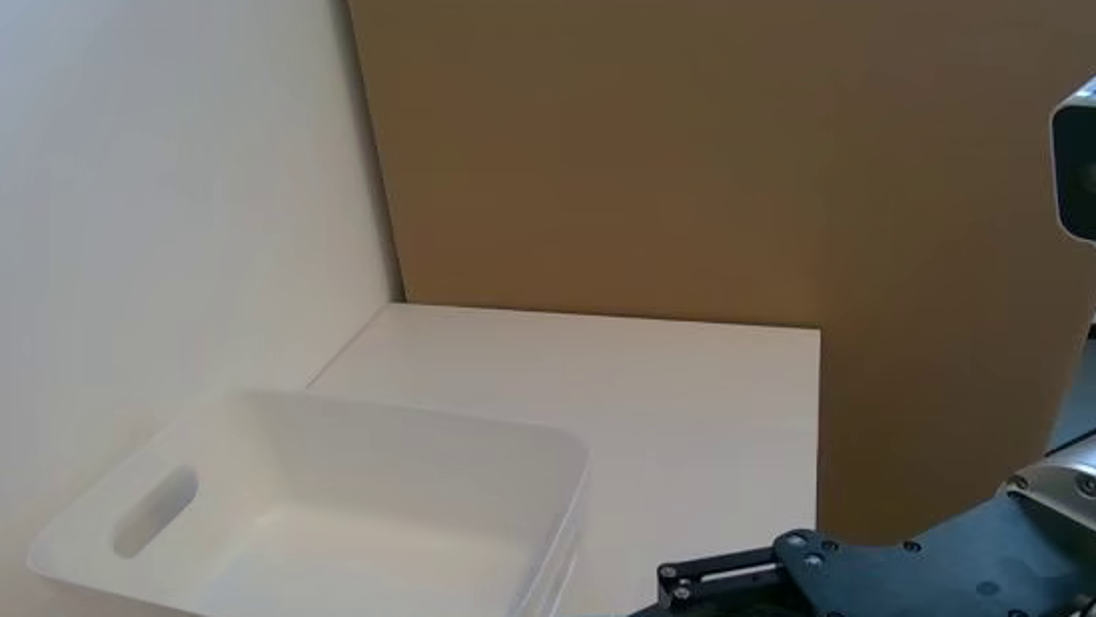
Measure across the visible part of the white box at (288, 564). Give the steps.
Real size ≈ 30.8 cm
Endpoints: (46, 529), (553, 604)
Size in the image = sqrt((553 - 46)^2 + (604 - 529)^2) = 513 px
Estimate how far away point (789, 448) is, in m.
0.659
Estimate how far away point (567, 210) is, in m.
0.804
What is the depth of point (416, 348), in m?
0.822
